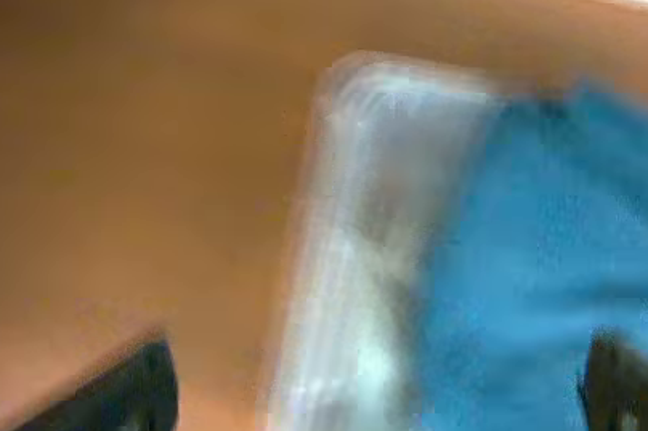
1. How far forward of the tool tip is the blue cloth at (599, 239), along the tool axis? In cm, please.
I'd say 17.8 centimetres.
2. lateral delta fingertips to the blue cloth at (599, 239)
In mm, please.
Probably 121 millimetres to the right.
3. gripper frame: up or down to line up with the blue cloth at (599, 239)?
You'd move down.
